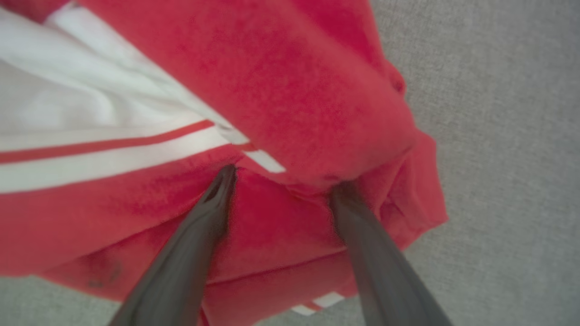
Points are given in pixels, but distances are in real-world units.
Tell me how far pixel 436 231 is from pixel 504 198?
0.031m

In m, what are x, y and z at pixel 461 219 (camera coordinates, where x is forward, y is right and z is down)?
(0.088, 0.071, 0.026)

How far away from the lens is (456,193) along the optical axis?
0.086 meters

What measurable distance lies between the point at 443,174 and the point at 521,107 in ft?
0.133

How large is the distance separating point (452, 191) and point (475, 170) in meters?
0.012

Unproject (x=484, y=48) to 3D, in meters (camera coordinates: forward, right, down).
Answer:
(0.080, 0.074, -0.040)

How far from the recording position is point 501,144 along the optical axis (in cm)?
8.4

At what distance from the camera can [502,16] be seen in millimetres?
78

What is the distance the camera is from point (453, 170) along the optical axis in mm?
85

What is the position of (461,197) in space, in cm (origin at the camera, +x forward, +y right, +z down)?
(8.7, 6.9, 1.7)

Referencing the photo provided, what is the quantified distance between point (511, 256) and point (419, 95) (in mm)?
83

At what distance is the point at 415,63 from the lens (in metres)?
0.080

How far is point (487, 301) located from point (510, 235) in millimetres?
33

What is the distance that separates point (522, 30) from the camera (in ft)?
0.260

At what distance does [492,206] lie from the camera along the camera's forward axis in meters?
0.087

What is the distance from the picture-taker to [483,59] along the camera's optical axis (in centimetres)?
8.0

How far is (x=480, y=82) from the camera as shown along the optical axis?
0.266ft
